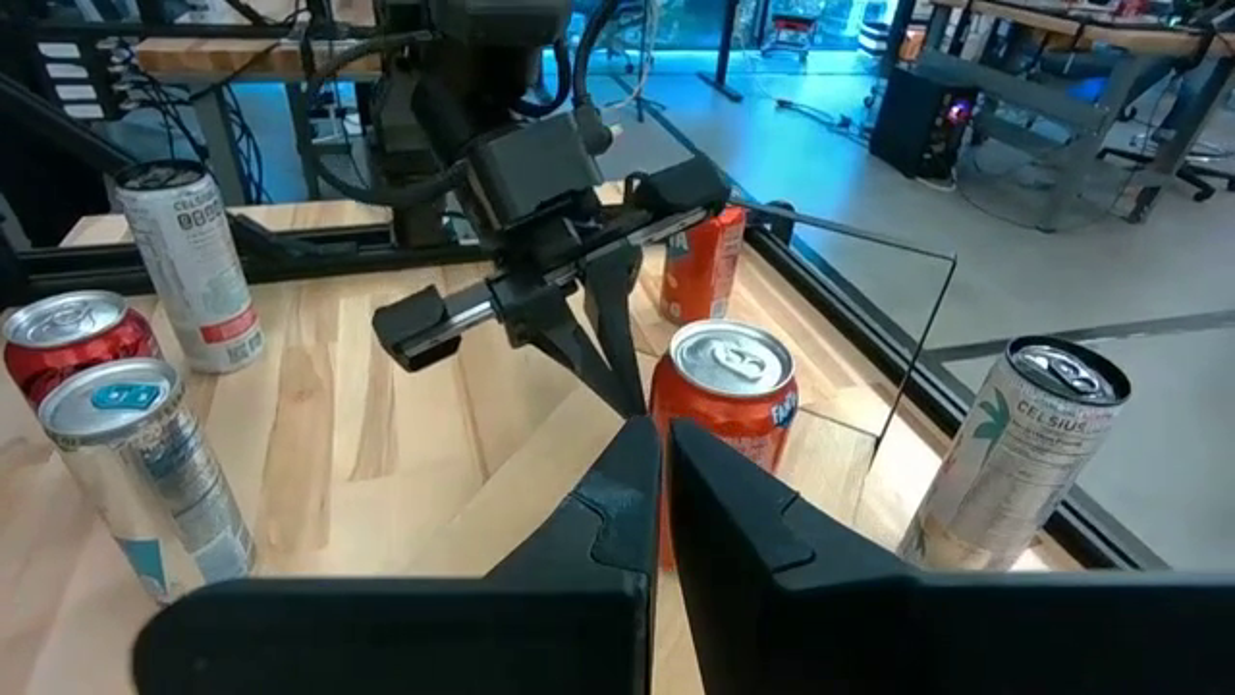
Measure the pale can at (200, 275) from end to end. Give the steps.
Real size ≈ 15.8 cm
Endpoints: (155, 163), (237, 368)
Apparent size = sqrt((237 - 155)^2 + (368 - 163)^2) = 221 px
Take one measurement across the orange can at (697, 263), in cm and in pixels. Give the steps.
Real size ≈ 6.0 cm
Endpoints: (667, 258), (733, 269)
Apparent size = sqrt((733 - 667)^2 + (269 - 258)^2) = 67 px
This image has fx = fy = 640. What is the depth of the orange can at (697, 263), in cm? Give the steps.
Depth = focal length * real size / apparent size = 640 * 6.0 / 67 = 57.3 cm
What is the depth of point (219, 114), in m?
1.526
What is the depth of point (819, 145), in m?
3.826
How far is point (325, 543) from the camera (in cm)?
37.8
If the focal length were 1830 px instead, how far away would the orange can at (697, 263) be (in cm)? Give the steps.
Depth = focal length * real size / apparent size = 1830 * 6.0 / 67 = 163.9 cm
